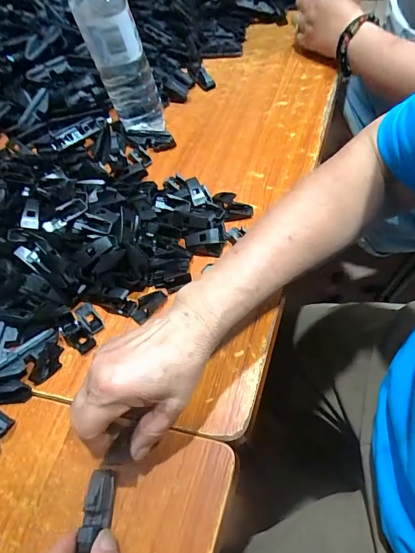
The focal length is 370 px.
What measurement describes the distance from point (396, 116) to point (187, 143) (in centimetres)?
34.4

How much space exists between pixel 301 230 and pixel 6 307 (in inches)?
12.55

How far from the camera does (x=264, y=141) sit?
54.3 centimetres

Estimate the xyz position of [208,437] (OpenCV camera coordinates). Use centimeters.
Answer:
(0.2, 14.4, 31.4)

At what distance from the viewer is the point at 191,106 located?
2.035 ft

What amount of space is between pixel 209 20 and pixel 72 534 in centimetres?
79.3

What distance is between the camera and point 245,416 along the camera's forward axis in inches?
12.49

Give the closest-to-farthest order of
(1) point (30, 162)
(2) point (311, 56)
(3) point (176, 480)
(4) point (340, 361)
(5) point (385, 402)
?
(3) point (176, 480) → (5) point (385, 402) → (4) point (340, 361) → (1) point (30, 162) → (2) point (311, 56)

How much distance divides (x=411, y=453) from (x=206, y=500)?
0.172m

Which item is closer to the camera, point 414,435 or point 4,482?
point 414,435

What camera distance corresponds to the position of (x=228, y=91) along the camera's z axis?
62.5 centimetres

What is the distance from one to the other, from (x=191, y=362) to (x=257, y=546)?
0.888 ft

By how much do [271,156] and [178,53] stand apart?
0.318 m

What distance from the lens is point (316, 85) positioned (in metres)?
0.594

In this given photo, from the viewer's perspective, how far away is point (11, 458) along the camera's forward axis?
349 millimetres

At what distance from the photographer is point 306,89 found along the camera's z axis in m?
0.593

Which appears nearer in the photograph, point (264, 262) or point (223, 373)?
point (264, 262)

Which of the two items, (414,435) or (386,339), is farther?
(386,339)

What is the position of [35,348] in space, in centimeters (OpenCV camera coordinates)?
(-16.8, 7.6, 39.2)

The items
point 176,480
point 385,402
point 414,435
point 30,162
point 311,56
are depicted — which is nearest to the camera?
point 414,435

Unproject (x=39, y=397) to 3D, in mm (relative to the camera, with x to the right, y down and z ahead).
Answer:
(-162, 123, 377)

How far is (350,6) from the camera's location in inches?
22.67

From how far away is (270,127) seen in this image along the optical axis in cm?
55.4
